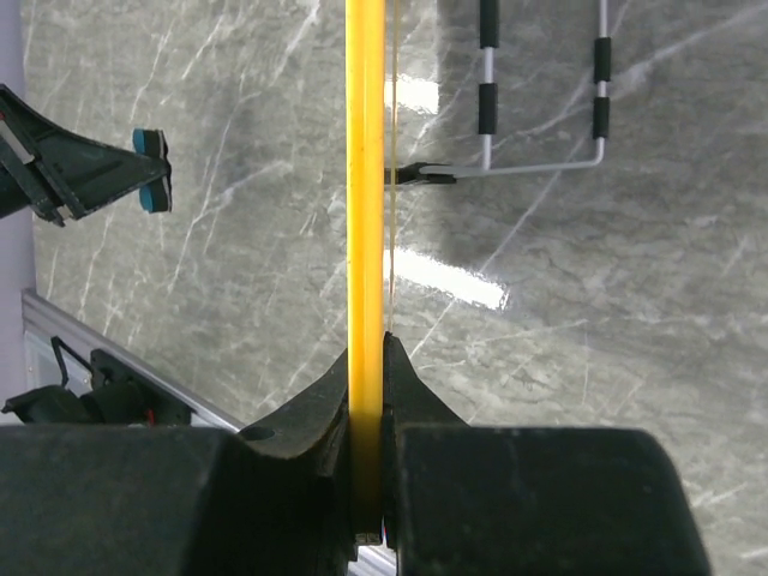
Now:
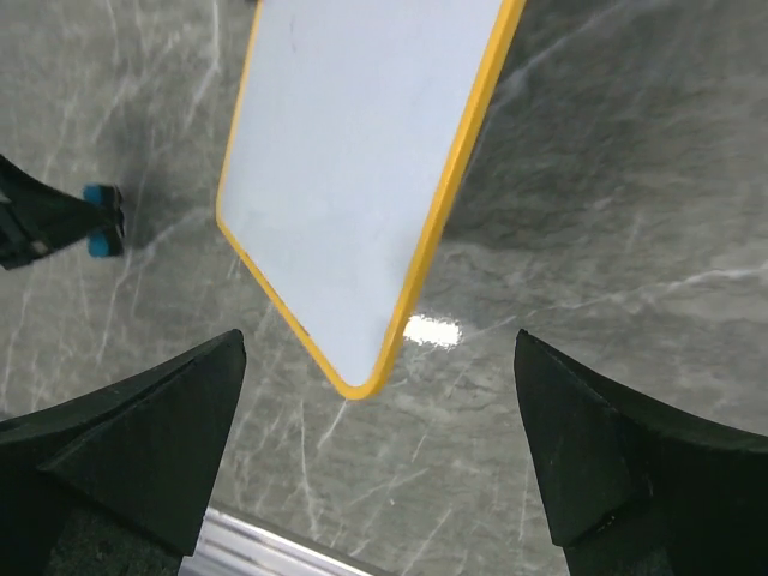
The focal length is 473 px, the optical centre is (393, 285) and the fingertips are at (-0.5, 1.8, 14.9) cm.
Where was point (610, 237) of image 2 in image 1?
[707, 257]
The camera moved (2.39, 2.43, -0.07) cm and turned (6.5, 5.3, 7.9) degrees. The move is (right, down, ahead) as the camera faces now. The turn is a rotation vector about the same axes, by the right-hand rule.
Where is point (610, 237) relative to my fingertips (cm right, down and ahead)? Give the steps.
Same point in image 1: (707, 257)
Lens distortion: small
Without the rotation = (707, 257) rotated by (-6.5, -5.3, -7.9) degrees = (643, 273)
Shift in y = 273 − 237 = 36 px
Pixels from centre = 273 − 285 = -12 px
Depth = (focal length × move down − pixels from centre × move ahead) ÷ shift = (473 × 2.43 − (-12) × (-0.07)) ÷ 36 = (1149.39 − 0.84) ÷ 36 = 1148.55 ÷ 36 = 31.9 cm
Right of the camera = (x − centre x) × depth ÷ focal length = (610 − 393) × 31.9 ÷ 473 = 14.6 cm
Down from the camera = (y − centre y) × depth ÷ focal length = (237 − 285) × 31.9 ÷ 473 = -3.2 cm
From the fingertips = (right, down, depth) − fingertips = (14.6, -3.2, 31.9) − (-0.5, 1.8, 14.9) = (15.1, -5.0, 17.0) cm
Is that point where the fingertips would close? no
